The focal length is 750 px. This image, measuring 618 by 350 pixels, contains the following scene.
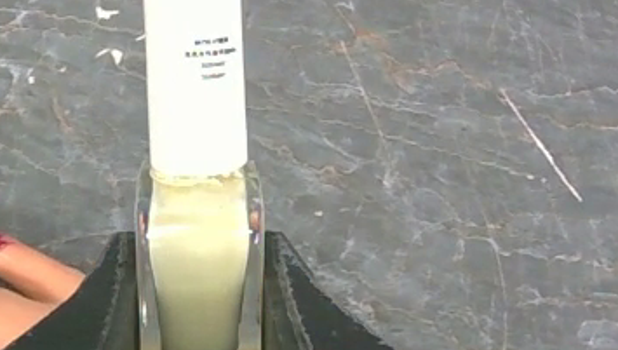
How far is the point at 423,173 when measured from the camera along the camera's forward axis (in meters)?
0.377

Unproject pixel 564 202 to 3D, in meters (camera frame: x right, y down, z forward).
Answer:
(0.125, 0.014, 0.393)

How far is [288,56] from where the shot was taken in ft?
1.252

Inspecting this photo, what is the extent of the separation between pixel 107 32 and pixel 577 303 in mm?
259

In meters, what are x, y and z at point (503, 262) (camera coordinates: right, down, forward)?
(0.090, 0.041, 0.370)

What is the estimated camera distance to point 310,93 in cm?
37.7

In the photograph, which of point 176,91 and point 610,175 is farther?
point 610,175

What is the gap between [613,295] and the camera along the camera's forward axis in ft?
1.245

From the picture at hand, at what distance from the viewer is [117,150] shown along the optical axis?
0.335 meters

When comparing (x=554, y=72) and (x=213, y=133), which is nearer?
(x=213, y=133)

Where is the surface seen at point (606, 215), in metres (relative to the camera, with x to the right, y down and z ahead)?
(0.147, 0.020, 0.398)

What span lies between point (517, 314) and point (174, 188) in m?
0.275

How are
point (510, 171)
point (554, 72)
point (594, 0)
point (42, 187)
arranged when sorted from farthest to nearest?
1. point (594, 0)
2. point (554, 72)
3. point (510, 171)
4. point (42, 187)

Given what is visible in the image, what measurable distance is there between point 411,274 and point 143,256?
246mm

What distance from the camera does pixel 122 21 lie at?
1.189 ft

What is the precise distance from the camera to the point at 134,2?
37.0 centimetres

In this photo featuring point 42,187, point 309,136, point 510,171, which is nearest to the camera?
point 42,187

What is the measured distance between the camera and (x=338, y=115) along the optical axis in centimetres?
37.6

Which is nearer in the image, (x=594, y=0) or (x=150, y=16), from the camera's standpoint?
(x=150, y=16)

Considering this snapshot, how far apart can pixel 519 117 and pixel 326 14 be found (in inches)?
4.48

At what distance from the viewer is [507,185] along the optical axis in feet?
1.273
